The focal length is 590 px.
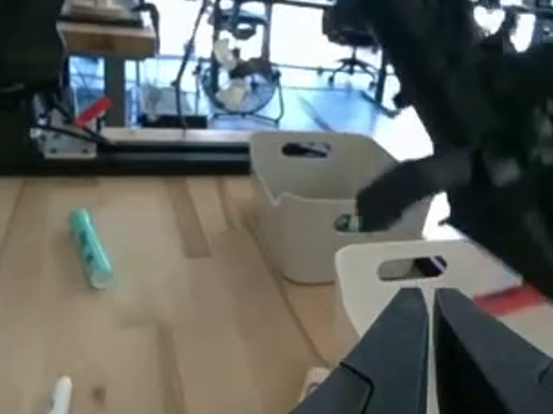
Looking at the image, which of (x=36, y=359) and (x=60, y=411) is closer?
(x=60, y=411)

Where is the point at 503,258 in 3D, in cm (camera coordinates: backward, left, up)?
(-30.6, -12.4, -2.8)

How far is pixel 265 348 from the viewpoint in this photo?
1.399 ft

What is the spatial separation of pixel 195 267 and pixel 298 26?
14.169 ft

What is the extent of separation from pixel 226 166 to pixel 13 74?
237 millimetres

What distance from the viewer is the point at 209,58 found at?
3.879 meters

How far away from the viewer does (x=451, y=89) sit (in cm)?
30.0

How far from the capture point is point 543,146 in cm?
30.1

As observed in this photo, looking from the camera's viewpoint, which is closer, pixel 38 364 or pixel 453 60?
pixel 453 60

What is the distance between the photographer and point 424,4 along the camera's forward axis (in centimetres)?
31.0

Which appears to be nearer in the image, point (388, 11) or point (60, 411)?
point (388, 11)

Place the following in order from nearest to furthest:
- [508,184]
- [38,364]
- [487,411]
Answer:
[487,411], [508,184], [38,364]

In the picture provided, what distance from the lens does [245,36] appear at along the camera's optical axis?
164.59 inches

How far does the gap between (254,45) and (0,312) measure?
3.923m

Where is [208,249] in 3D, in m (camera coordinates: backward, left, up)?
(-0.558, 0.060, -0.039)

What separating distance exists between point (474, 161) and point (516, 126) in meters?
0.032

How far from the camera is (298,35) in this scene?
15.119 feet

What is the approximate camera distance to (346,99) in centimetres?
470.6

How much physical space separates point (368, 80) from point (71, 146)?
175.63 inches

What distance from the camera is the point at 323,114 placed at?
164.32 inches

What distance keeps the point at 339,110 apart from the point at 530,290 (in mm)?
4051

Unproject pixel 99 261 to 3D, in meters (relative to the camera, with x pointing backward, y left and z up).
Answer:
(-0.494, 0.136, -0.044)

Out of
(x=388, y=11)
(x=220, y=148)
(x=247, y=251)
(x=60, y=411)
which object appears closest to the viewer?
(x=388, y=11)
